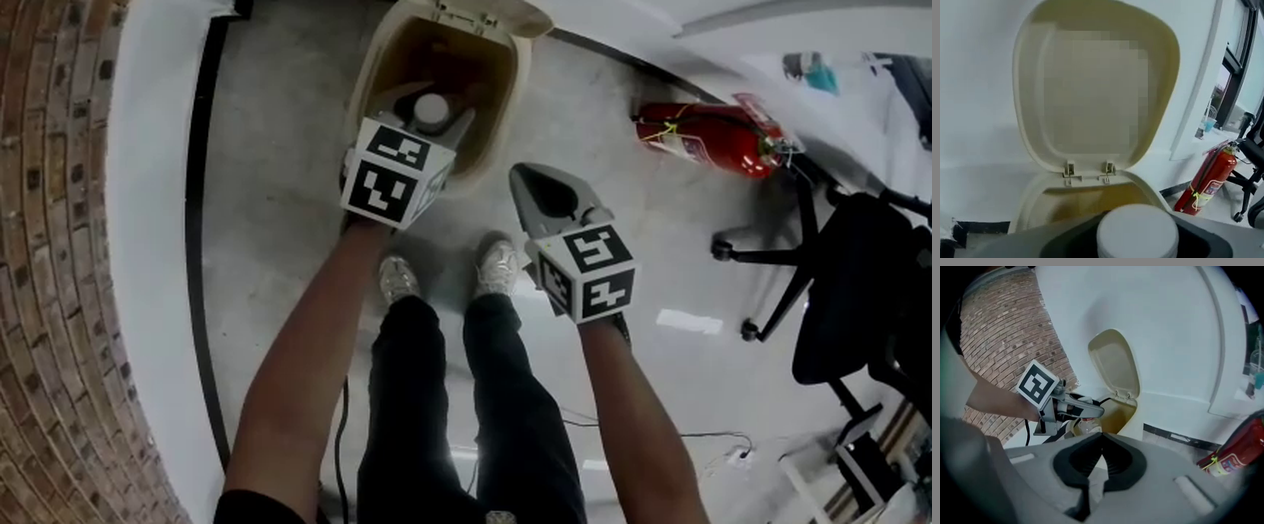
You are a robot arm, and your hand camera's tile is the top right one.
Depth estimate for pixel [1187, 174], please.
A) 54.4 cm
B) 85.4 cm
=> A)
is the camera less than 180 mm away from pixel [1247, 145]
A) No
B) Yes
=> A)
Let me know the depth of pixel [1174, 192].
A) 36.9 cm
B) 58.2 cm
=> B)
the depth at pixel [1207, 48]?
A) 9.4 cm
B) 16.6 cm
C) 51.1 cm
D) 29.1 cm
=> D)
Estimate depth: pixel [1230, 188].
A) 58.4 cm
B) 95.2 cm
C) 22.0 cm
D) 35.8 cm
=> A)
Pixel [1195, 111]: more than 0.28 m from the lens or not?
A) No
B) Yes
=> B)
